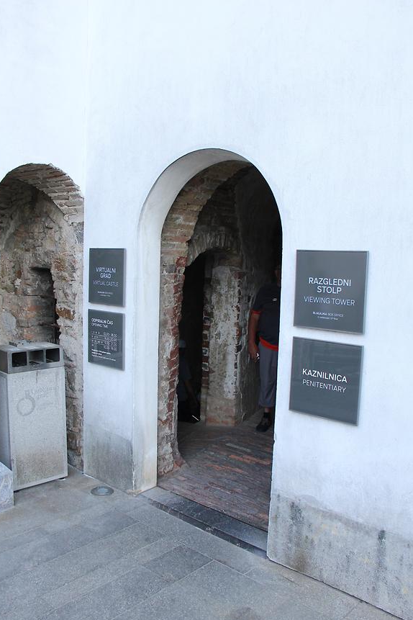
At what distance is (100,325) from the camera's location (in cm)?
493

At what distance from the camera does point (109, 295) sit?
190 inches

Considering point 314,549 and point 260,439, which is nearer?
point 314,549

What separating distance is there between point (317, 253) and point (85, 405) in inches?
109

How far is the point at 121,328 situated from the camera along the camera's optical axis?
4.73 m

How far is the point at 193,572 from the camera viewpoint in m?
3.63

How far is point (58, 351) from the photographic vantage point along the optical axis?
4995 millimetres

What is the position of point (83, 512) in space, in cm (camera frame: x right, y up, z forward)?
(-97, -159, 443)

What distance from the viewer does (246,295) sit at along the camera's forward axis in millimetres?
6614

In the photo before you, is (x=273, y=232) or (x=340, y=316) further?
(x=273, y=232)

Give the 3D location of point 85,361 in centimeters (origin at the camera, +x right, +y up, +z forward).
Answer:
(-111, -47, 514)

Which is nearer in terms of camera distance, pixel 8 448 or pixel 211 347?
pixel 8 448

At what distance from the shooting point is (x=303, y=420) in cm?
359

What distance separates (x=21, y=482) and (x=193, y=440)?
1.97 meters

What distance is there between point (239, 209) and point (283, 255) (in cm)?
278

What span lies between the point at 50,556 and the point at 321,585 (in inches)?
70.8

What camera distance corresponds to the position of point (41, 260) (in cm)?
568

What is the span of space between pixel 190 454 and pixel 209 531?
1.49 metres

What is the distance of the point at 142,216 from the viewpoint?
455cm

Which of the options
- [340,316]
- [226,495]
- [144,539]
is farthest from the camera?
[226,495]

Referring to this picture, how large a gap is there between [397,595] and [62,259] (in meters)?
3.85

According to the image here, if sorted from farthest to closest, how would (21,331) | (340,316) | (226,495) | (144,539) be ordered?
(21,331), (226,495), (144,539), (340,316)

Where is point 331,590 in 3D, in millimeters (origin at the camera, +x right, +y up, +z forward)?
(775, -1736, 3495)
